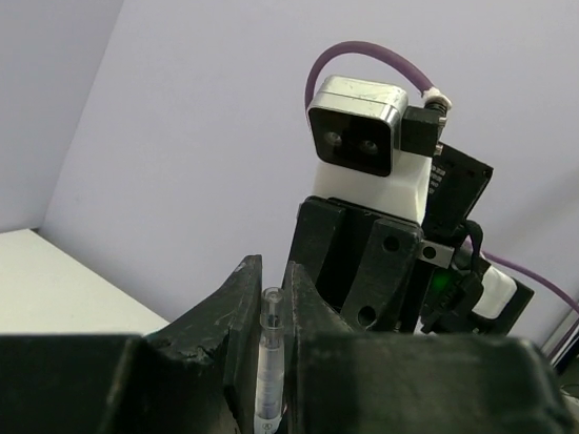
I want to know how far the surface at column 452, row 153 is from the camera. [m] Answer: 0.245 m
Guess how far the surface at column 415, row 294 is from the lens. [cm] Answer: 20.8 cm
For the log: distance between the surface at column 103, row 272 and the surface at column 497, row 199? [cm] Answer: 80.4 cm
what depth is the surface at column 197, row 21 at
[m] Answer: 0.787 m
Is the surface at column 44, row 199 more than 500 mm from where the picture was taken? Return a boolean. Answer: True
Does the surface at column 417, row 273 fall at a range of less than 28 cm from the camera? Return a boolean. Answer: True
